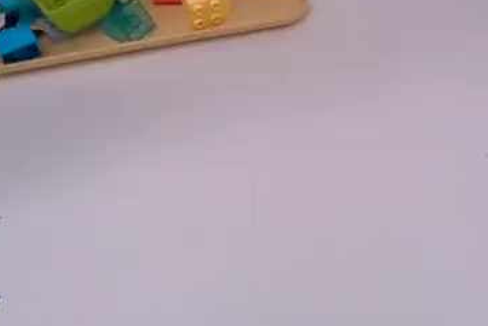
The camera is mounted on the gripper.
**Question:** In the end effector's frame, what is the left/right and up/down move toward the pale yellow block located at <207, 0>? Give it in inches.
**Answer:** Left: 1.5 in / down: 2.0 in.

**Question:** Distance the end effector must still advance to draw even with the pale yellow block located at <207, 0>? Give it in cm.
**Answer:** 38.8 cm.

